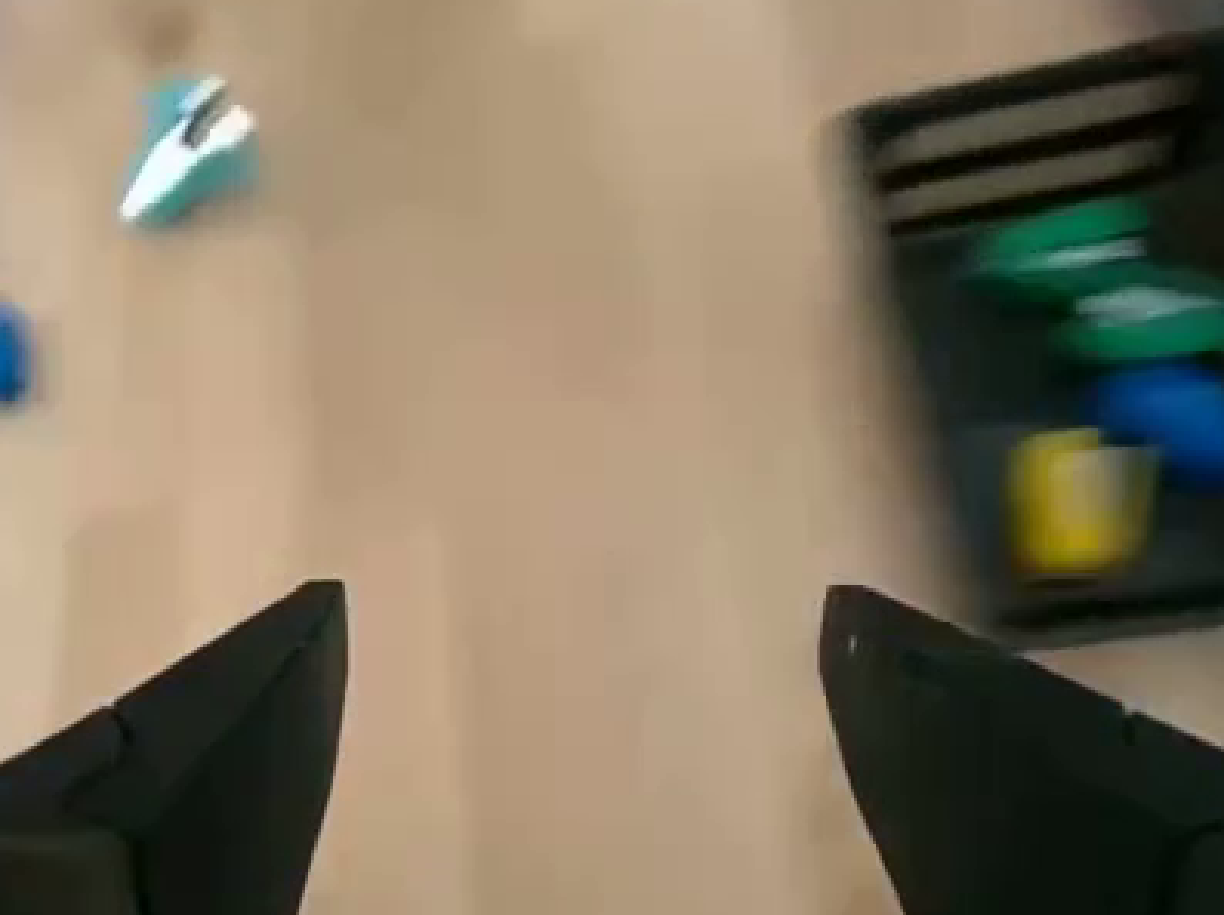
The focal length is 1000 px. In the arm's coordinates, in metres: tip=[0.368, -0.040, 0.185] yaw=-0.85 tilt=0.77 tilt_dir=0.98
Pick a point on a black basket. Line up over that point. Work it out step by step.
Black basket: pixel (1133, 121)
Spot straight below the gripper: (701, 766)
Offset right in the image ≈ 0.136 m
Offset up in the image ≈ 0.171 m
Image right, in the arm's axes = (cos(yaw), sin(yaw)) = (cos(-0.85), sin(-0.85)) = (0.660, -0.751)
Image up, in the arm's axes = (-sin(yaw), cos(yaw)) = (0.751, 0.660)
Move = offset right × image right + offset up × image up = 0.136 × (0.660, -0.751) + 0.171 × (0.751, 0.660) = (0.218, 0.011) m
Target = tip + move = (0.368, -0.040) + (0.218, 0.011) = (0.586, -0.029) m
Length of the move = √(0.218² + 0.011²) = 0.218 m
Lined up to begin with (within 0.02 m)? 0.218 ≥ 0.02, so no
